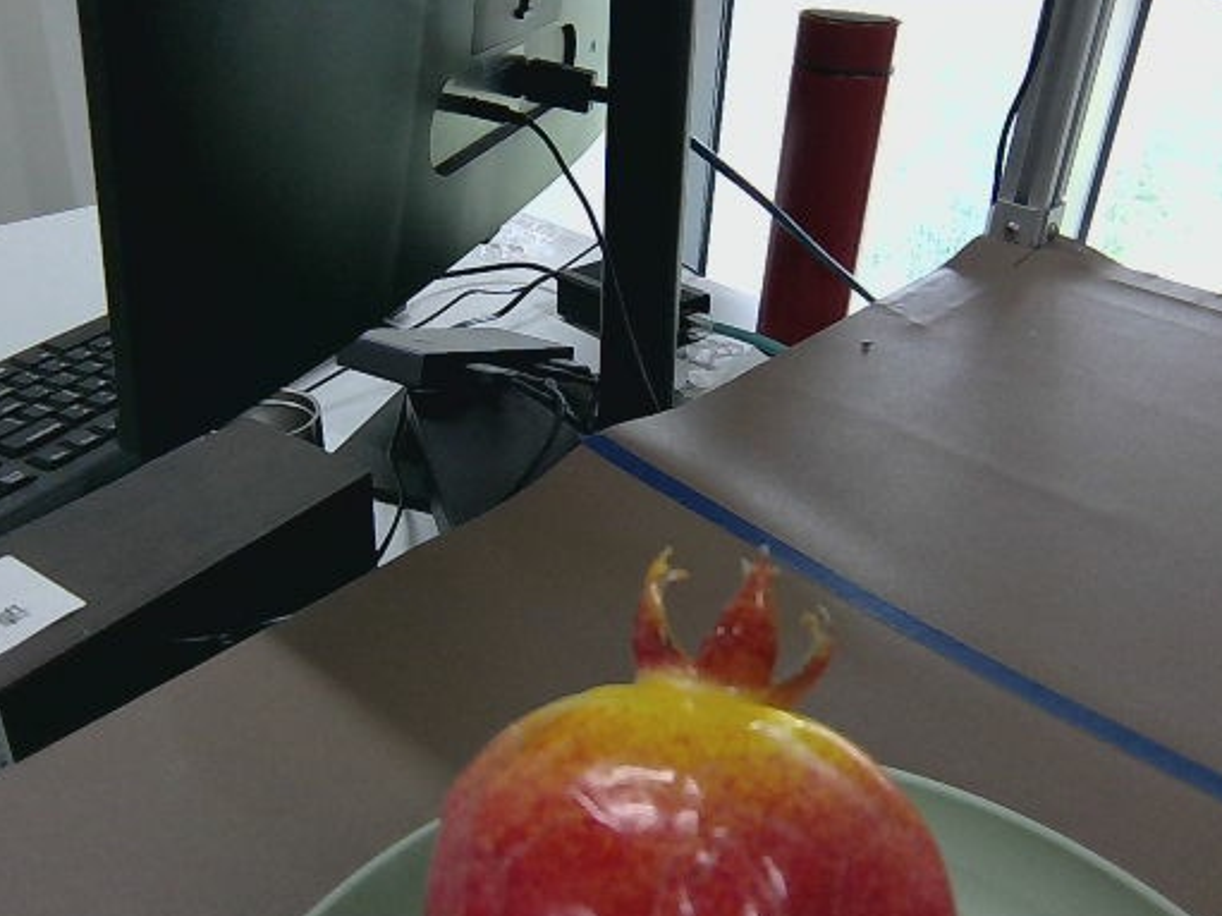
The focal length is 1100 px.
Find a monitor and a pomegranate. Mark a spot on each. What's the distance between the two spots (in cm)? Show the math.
Monitor: pixel (314, 101), depth ≈ 38.5 cm
Pomegranate: pixel (692, 843), depth ≈ 13.4 cm
Difference across the image ≈ 19.9 cm
Depth difference = 38.5 − 13.4 = 25.1 cm
Total distance = √(difference across the image² + depth difference²) = √(19.9² + 25.1²) = 32.0 cm
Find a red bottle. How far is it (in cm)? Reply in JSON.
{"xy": [828, 173], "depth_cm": 68.6}
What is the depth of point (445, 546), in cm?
38.5
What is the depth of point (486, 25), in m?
0.498
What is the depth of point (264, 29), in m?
0.350
